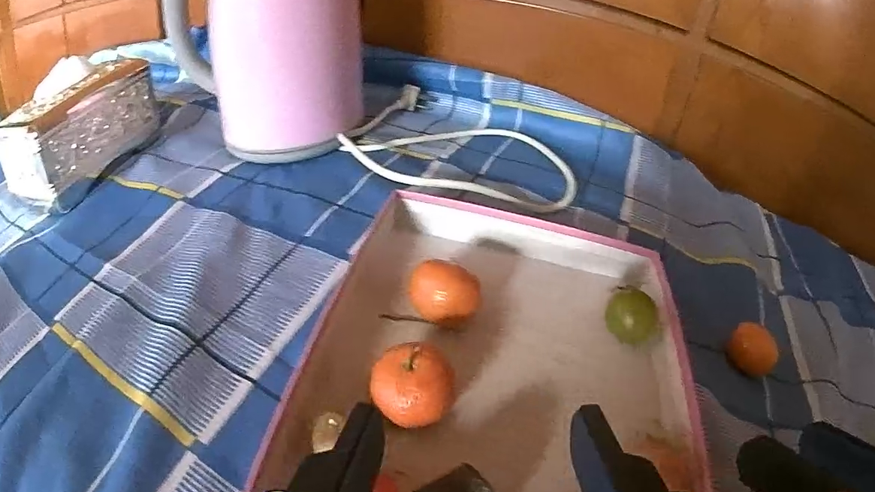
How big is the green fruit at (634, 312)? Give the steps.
Real span ≈ 3.2 cm
Edges: (615, 337), (648, 296)
Span in pixels = √((648 - 615)² + (337 - 296)²) = 53 px
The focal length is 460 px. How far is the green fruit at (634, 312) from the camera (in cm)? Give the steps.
Depth = focal length · real span / span in pixels = 460 · 3.2 / 53 = 27.8 cm
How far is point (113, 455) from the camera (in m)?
0.17
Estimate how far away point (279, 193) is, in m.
0.34
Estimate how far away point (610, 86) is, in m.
0.46
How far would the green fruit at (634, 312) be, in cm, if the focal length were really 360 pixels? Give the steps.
Depth = focal length · real span / span in pixels = 360 · 3.2 / 53 = 21.7 cm
